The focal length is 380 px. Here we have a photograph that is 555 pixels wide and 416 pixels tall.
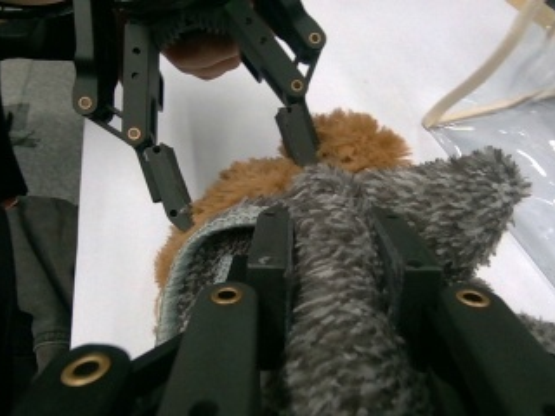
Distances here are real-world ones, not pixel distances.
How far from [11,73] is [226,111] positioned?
1522 mm

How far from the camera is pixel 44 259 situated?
0.35 metres

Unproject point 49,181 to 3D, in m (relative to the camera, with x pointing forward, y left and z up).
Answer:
(1.128, 0.672, 0.079)

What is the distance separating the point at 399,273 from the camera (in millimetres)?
71

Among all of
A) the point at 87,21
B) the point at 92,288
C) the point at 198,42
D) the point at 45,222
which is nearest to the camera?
the point at 87,21

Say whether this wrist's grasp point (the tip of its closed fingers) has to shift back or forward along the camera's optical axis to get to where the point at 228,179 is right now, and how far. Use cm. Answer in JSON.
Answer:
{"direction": "forward", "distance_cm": 5.4}

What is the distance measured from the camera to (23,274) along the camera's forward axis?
32.2cm

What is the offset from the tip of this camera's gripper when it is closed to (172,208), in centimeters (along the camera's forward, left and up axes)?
(4.6, 5.6, 0.6)

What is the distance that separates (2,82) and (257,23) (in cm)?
164.6

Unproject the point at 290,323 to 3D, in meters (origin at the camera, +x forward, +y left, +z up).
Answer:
(0.072, -0.003, -0.022)

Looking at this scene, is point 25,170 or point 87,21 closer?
point 87,21

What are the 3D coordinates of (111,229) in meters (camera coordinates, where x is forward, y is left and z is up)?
(0.251, 0.109, -0.014)

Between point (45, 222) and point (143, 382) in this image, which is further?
point (45, 222)

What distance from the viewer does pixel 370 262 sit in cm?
8.1

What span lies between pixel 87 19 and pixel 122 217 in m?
0.14

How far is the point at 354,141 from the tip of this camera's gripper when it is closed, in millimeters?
67

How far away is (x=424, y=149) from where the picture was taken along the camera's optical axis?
0.30m

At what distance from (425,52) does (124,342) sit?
0.39 meters

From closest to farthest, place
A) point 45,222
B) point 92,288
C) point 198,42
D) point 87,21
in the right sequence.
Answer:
1. point 87,21
2. point 198,42
3. point 92,288
4. point 45,222

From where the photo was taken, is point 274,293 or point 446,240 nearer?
point 274,293

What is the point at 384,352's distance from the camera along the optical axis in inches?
2.54

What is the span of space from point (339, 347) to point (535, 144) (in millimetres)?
332

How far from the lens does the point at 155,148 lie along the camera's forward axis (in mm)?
157

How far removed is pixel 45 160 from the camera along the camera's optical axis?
117.8 cm

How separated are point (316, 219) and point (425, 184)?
0.104ft

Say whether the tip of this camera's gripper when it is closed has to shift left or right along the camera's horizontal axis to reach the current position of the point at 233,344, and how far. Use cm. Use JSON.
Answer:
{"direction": "left", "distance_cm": 1.9}

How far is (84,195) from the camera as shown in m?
0.27
